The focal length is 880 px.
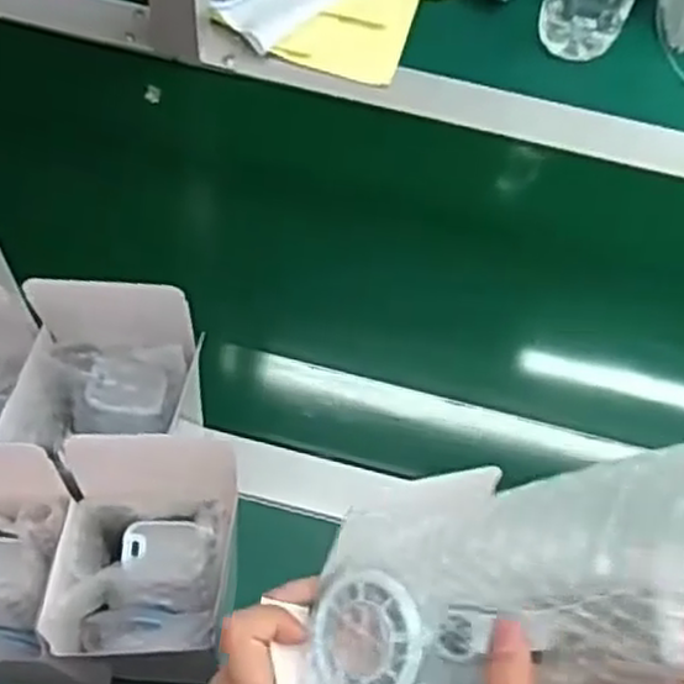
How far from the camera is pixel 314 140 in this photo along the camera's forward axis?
106.3cm

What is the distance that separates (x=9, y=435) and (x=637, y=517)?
278mm

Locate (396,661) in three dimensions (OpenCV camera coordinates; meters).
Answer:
(0.022, 0.127, 0.338)

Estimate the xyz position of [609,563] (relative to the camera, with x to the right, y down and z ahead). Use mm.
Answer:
(84, 71, 275)

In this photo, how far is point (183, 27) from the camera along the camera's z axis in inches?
27.86

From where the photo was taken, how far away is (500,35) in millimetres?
807

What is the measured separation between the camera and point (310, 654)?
357 millimetres

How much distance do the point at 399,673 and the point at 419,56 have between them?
0.581m

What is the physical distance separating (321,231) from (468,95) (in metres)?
0.369

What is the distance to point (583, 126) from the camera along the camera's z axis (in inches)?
31.25

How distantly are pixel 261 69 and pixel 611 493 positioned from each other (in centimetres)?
55.6

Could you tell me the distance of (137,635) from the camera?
0.414m

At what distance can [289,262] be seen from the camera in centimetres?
110.9

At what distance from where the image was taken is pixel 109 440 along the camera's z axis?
35.1cm

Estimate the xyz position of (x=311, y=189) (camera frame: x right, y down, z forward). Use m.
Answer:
(-0.039, -0.179, 1.093)

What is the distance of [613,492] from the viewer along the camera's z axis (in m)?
0.286

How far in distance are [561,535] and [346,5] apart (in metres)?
0.590
